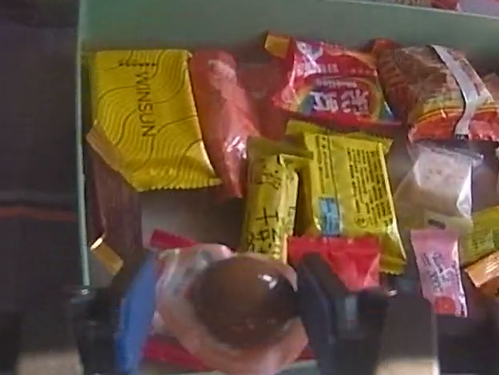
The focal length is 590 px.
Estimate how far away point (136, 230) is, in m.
0.266
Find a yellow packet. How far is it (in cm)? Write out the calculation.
Pixel: (144, 132)
Opposite edges: (93, 122), (198, 117)
Span in the image = √((198 − 93)² + (122 − 117)²) = 105 px
Physical span ≈ 5.7 cm
Depth = focal length × physical span ÷ span in the image = 590 × 5.7 ÷ 105 = 32.0 cm
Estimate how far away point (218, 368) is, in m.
0.148
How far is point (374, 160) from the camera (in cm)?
33.2
